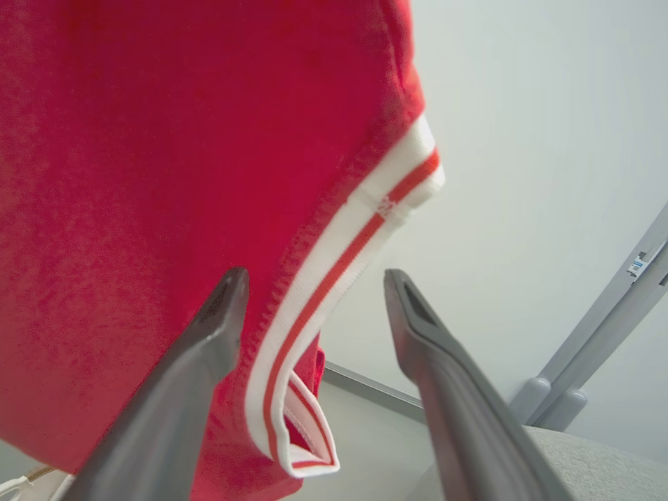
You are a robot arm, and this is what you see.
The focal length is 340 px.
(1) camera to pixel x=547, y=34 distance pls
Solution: I'd say 44.5 cm.
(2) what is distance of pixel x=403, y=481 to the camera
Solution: Roughly 63.8 cm from the viewpoint.
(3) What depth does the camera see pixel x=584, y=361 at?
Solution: 61.4 cm, roughly.
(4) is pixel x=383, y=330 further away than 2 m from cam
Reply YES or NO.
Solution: NO
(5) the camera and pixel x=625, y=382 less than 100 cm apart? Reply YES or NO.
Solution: YES
